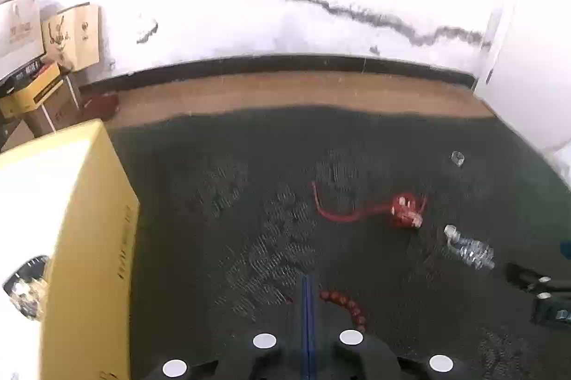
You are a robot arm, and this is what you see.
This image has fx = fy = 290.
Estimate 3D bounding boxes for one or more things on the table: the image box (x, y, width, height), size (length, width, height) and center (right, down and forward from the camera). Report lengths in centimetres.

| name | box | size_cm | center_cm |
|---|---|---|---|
| red cord ornament | [311, 182, 116, 47] | [12.2, 4.7, 2.0] | [8.8, 1.6, 27.1] |

